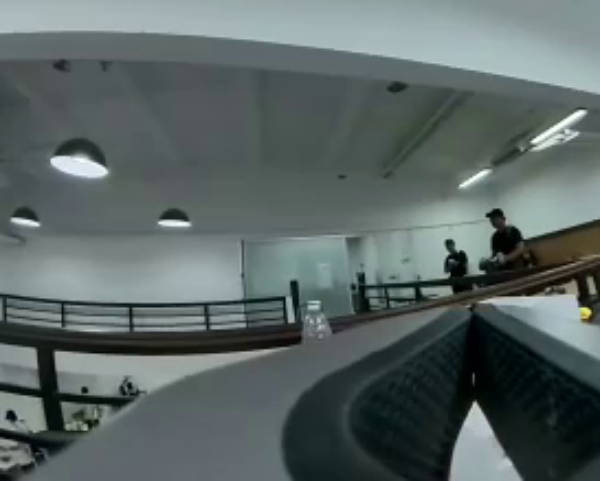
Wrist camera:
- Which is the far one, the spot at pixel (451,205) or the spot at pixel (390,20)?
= spot at pixel (451,205)
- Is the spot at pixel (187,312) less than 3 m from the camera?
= No
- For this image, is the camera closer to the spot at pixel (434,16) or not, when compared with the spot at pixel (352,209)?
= Yes
